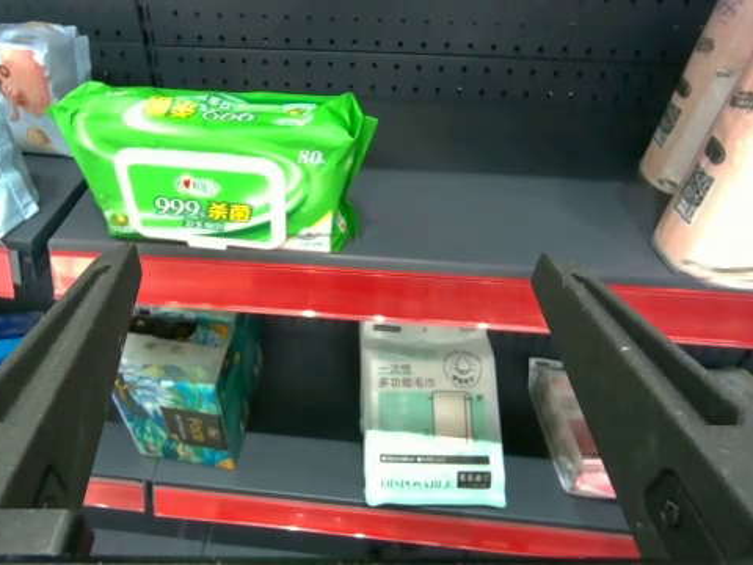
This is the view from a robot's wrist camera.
Q: Does nudging the toilet roll pack at x=727, y=142 toward the right edge of the picture mean closing in on the green wipes pack at x=218, y=165 sideways?
A: No
Q: To move the toilet roll pack at x=727, y=142 farther from the middle of the picture, which way would it have to go, left or right?
A: Right
